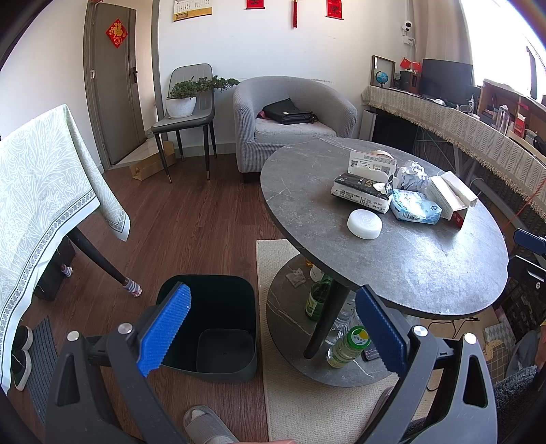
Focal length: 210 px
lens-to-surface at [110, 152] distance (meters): 1.69
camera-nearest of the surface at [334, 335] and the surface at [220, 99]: surface at [334, 335]
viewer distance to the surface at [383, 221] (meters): 0.23
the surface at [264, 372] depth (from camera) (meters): 0.51
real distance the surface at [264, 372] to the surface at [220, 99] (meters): 1.73
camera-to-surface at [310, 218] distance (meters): 0.23
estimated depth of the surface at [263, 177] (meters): 0.30
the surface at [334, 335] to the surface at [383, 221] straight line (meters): 0.39
